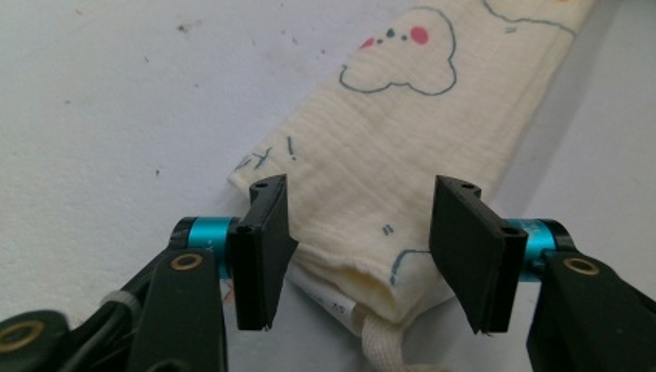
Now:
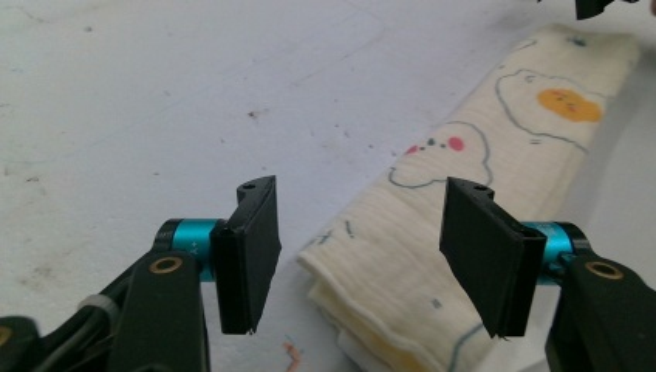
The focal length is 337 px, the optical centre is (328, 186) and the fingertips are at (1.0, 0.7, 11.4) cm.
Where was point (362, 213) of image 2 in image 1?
[307, 126]
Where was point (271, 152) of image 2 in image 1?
[205, 67]
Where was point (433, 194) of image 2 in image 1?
[389, 102]
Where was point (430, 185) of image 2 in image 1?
[387, 89]
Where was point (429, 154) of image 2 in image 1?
[387, 48]
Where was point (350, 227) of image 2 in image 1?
[292, 145]
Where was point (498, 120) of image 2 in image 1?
[470, 6]
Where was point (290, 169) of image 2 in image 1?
[227, 84]
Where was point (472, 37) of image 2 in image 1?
out of view
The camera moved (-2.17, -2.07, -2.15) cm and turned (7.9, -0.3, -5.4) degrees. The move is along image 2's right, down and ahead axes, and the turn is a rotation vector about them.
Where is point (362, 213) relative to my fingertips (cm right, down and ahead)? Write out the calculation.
Match in image 1: (307, 126)
Lens distortion: small
Corrected for the turn = (307, 126) rotated by (-7.9, 0.3, 5.4) degrees = (313, 171)
Shift in x = 313 − 362 = -49 px
Pixels from centre = 313 − 328 = -15 px
Depth = (focal length × move right − pixels from centre × move ahead) / shift = (337 × (-2.17) − (-15) × (-2.15)) / (-49) = (-731.29 − 32.25) / (-49) = -763.54 / (-49) = 15.6 cm
Right of the camera = (x − centre x) × depth / focal length = (362 − 328) × 15.6 / 337 = 1.6 cm
Down from the camera = (y − centre y) × depth / focal length = (213 − 186) × 15.6 / 337 = 1.2 cm
From the fingertips = (right, down, depth) − fingertips = (1.6, 1.2, 15.6) − (1.0, 0.7, 11.4) = (0.6, 0.5, 4.2) cm
Between the fingers? no
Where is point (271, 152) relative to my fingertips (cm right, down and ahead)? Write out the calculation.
Match in image 1: (205, 67)
Lens distortion: small
Corrected for the turn = (205, 67) rotated by (-7.9, 0.3, 5.4) degrees = (221, 107)
Shift in x = 221 − 271 = -50 px
Pixels from centre = 221 − 328 = -107 px
Depth = (focal length × move right − pixels from centre × move ahead) / shift = (337 × (-2.17) − (-107) × (-2.15)) / (-50) = (-731.29 − 230.05) / (-50) = -961.34 / (-50) = 19.2 cm
Right of the camera = (x − centre x) × depth / focal length = (271 − 328) × 19.2 / 337 = -3.2 cm
Down from the camera = (y − centre y) × depth / focal length = (152 − 186) × 19.2 / 337 = -1.9 cm
From the fingertips = (right, down, depth) − fingertips = (-3.2, -1.9, 19.2) − (1.0, 0.7, 11.4) = (-4.2, -2.6, 7.8) cm
Between the fingers? no
